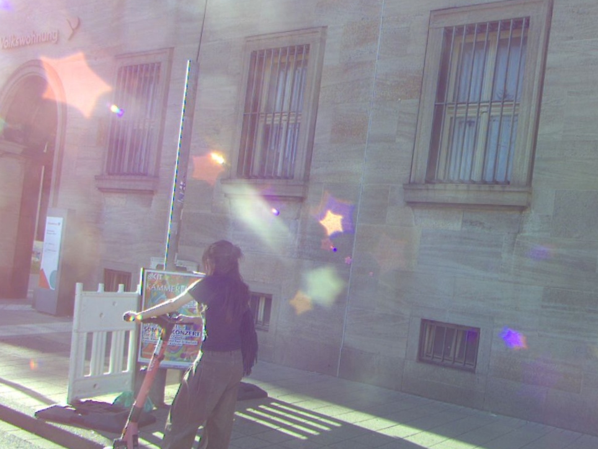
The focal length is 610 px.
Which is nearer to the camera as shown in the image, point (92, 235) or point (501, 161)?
point (501, 161)

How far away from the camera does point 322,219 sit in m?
8.79

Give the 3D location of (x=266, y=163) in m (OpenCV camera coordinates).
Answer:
(-0.46, -0.90, 9.86)

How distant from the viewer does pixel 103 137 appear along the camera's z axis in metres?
12.3

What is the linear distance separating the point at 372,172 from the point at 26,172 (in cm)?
1039

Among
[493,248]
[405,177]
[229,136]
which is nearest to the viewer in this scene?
[493,248]

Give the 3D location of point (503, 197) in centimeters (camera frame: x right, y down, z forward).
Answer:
(239, -31, 696)

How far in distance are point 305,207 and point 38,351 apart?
4136 mm

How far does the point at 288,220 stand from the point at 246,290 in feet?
16.5

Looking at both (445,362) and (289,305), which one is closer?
(445,362)

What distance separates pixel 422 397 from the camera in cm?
734

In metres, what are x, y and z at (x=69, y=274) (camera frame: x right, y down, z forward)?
(-4.30, 0.95, 12.46)

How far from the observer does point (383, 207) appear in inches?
322

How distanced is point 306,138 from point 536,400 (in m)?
4.83

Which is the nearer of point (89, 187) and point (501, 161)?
point (501, 161)

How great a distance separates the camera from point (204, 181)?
10465mm

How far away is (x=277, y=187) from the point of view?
9254 millimetres

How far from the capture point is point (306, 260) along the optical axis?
29.1ft

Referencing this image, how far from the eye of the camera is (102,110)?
1253 centimetres

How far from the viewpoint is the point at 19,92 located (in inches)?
586

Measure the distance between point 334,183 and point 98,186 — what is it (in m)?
5.38

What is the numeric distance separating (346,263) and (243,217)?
7.06 ft

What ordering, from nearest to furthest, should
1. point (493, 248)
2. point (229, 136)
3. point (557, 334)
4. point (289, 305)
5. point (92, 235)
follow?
point (557, 334) → point (493, 248) → point (289, 305) → point (229, 136) → point (92, 235)
